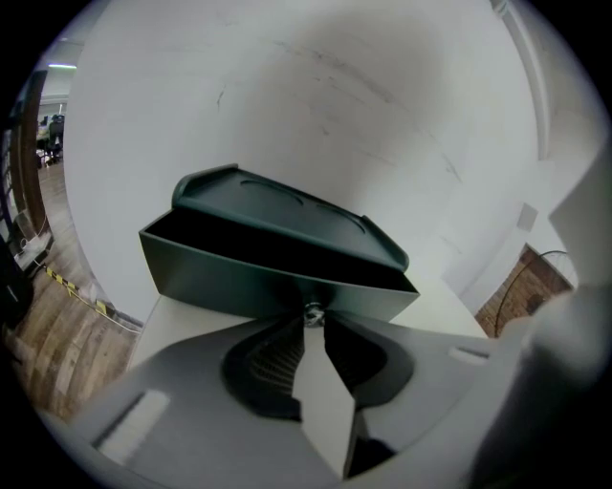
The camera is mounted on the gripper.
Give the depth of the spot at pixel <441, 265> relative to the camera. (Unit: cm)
Around 43.7 centimetres.
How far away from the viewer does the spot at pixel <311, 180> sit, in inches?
8.7 inches.
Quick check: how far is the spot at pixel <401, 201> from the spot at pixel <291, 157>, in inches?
The distance is about 9.2 inches.
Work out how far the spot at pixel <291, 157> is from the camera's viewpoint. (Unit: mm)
Estimated at 198 millimetres.
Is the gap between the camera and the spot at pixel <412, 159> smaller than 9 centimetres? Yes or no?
no
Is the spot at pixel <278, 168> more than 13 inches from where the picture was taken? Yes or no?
no
